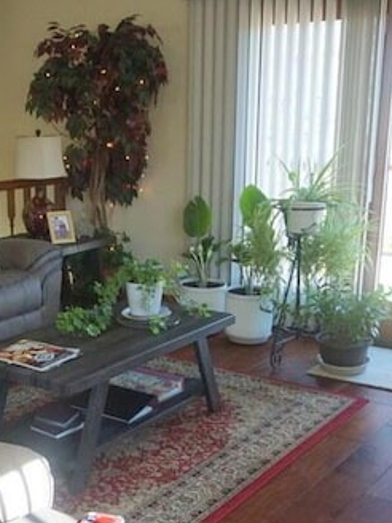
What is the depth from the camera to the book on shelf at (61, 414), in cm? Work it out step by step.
Edges: (38, 411), (81, 419)
Actual span parallel to the image plane ≈ 18.4 cm
Span in pixels = √((81 - 38)² + (419 - 411)²) = 44 px
Focal length ≈ 790 px
Depth = focal length × actual span / span in pixels = 790 × 18.4 / 44 = 330.4 cm
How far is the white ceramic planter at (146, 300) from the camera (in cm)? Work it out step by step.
Edges: (126, 297), (162, 297)
Actual span parallel to the image plane ≈ 15.9 cm
Span in pixels = 162 - 126 = 36 px
Depth = focal length × actual span / span in pixels = 790 × 15.9 / 36 = 348.9 cm
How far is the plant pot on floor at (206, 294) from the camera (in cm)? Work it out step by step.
Edges: (178, 293), (226, 297)
Actual span parallel to the image plane ≈ 29.1 cm
Span in pixels = √((226 - 178)² + (297 - 293)²) = 48 px
Depth = focal length × actual span / span in pixels = 790 × 29.1 / 48 = 478.9 cm
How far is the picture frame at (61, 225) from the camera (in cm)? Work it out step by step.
Edges: (61, 210), (61, 244)
Actual span parallel to the image plane ≈ 22.9 cm
Span in pixels = 244 - 210 = 34 px
Depth = focal length × actual span / span in pixels = 790 × 22.9 / 34 = 532.1 cm
